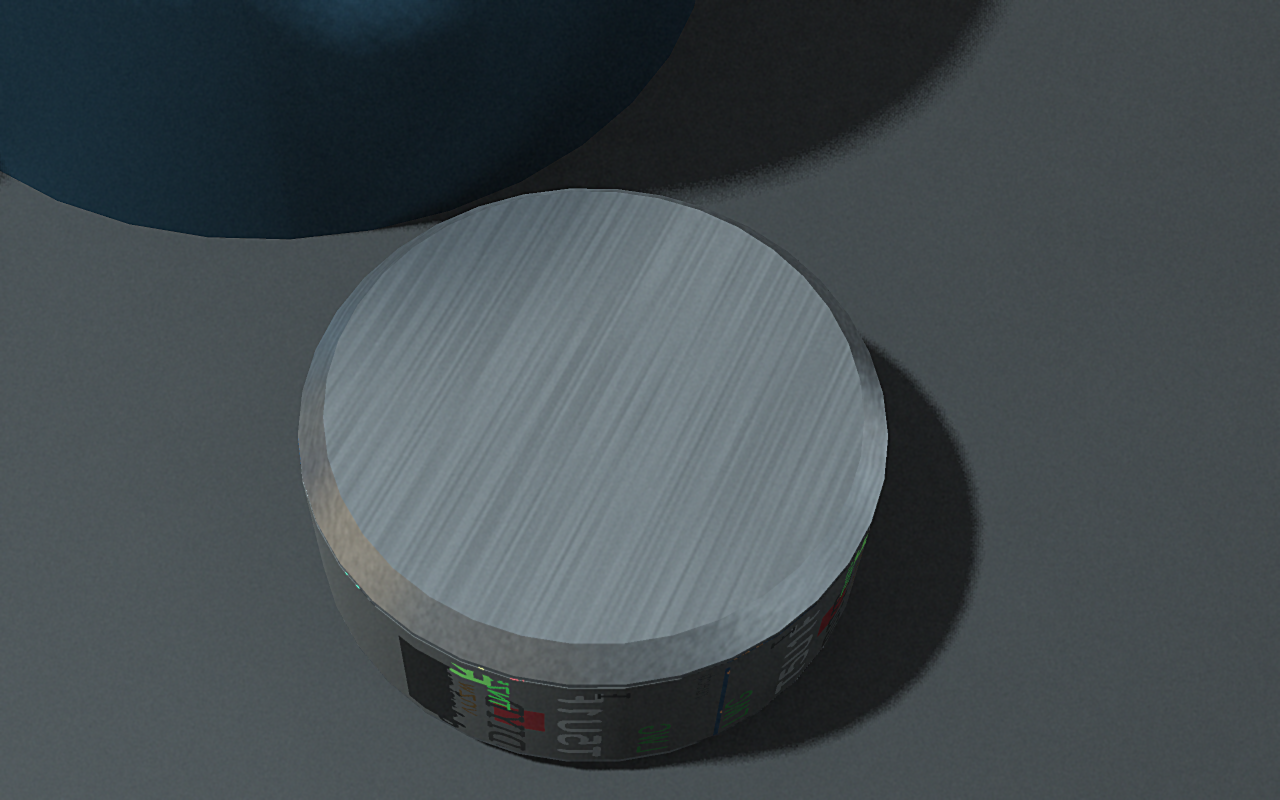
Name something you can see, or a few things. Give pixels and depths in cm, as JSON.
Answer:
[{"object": "can", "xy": [591, 471], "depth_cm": 23.8}]

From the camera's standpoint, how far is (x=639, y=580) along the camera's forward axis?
0.750 ft

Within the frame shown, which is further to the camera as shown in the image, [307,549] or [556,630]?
[307,549]

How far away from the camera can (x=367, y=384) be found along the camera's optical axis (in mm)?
244

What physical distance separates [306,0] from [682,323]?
7.4 centimetres

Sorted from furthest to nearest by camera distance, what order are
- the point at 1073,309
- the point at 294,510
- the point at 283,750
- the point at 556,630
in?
the point at 1073,309
the point at 294,510
the point at 283,750
the point at 556,630

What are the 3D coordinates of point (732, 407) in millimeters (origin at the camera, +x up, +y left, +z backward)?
(-1, -13, -245)

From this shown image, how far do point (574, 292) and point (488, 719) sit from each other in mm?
64

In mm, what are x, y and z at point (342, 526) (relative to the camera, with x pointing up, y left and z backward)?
(-17, 41, -233)

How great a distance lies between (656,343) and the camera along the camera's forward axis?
250 millimetres

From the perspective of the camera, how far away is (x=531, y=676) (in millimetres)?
225

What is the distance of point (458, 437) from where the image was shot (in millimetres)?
240

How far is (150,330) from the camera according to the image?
291 mm

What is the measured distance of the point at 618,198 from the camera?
265mm

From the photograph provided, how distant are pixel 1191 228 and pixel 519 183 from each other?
0.402 feet

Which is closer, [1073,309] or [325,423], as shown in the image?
[325,423]

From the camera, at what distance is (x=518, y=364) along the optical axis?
247 millimetres
